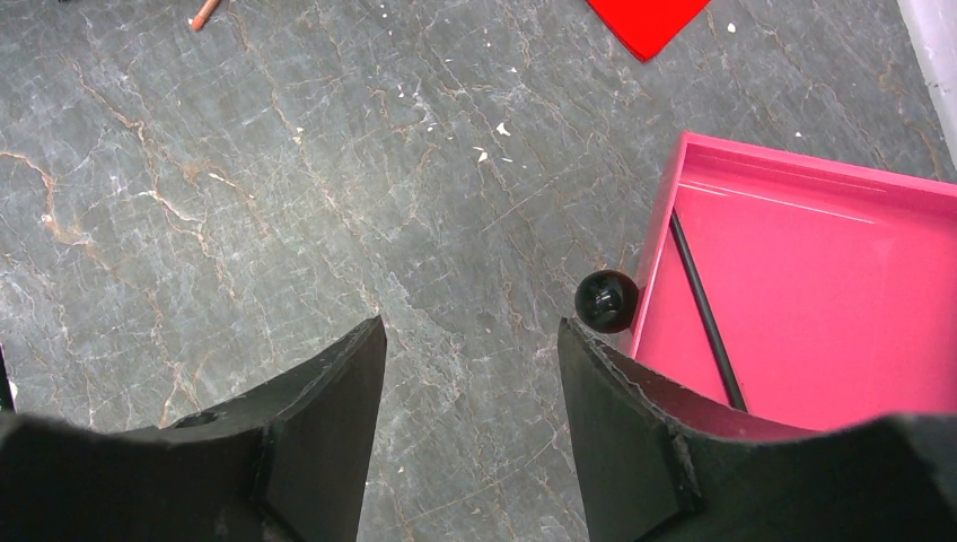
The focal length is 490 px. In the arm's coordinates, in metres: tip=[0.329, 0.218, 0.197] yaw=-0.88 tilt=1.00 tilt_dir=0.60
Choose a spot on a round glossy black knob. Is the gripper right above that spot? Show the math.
Round glossy black knob: pixel (606, 296)
Where the gripper would land: (437, 326)
Offset right in the image: about 0.072 m
Offset up in the image: about 0.013 m
Image right, in the arm's axes = (cos(yaw), sin(yaw)) = (cos(-0.88), sin(-0.88)) = (0.637, -0.771)
Image up, in the arm's axes = (-sin(yaw), cos(yaw)) = (0.771, 0.637)
Move = offset right * image right + offset up * image up = 0.072 * (0.637, -0.771) + 0.013 * (0.771, 0.637) = (0.056, -0.047) m
Target = tip + move = (0.329, 0.218) + (0.056, -0.047) = (0.385, 0.171) m
Distance to move = sqrt(0.056^2 + (-0.047)^2) = 0.073 m
Lined up (within 0.02 m)? 0.073 >= 0.02, so no
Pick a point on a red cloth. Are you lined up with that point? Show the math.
Red cloth: pixel (646, 22)
Where the gripper would land: (437, 326)
Offset right in the image: about 0.157 m
Offset up in the image: about 0.229 m
Image right, in the arm's axes = (cos(yaw), sin(yaw)) = (cos(-0.88), sin(-0.88)) = (0.637, -0.771)
Image up, in the arm's axes = (-sin(yaw), cos(yaw)) = (0.771, 0.637)
Move = offset right * image right + offset up * image up = 0.157 * (0.637, -0.771) + 0.229 * (0.771, 0.637) = (0.277, 0.025) m
Target = tip + move = (0.329, 0.218) + (0.277, 0.025) = (0.606, 0.243) m
Distance to move = sqrt(0.277^2 + 0.025^2) = 0.278 m
Lined up (within 0.02 m)? 0.278 >= 0.02, so no
